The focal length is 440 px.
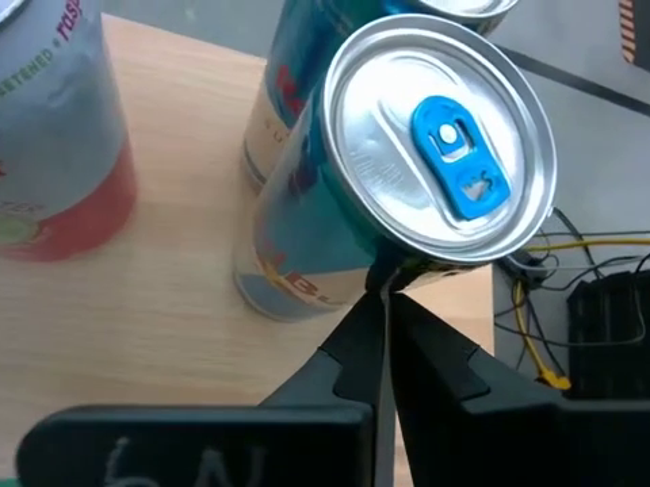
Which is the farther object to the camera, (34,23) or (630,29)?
(630,29)

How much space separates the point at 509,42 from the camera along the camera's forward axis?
172.9cm

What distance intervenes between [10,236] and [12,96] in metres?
0.07

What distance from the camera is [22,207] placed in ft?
0.38

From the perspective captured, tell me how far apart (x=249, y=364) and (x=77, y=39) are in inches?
5.45

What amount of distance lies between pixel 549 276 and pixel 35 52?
161.0 centimetres

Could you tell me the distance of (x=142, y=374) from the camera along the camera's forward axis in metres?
0.18

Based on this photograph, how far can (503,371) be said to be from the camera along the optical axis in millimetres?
66

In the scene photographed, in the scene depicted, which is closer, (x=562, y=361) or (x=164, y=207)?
(x=164, y=207)

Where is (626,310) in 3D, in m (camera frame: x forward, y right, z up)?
(1.296, 0.928, -0.207)

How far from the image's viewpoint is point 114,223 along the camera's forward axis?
174 mm

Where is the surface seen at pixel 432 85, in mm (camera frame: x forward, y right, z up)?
(90, 22, 33)

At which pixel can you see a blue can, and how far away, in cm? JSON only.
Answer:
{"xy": [381, 176], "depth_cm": 8.2}

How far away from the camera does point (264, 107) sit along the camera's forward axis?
169 millimetres

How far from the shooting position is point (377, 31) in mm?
87

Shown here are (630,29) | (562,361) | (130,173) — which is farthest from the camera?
(630,29)

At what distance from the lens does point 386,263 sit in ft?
0.29

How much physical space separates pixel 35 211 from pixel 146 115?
95 mm
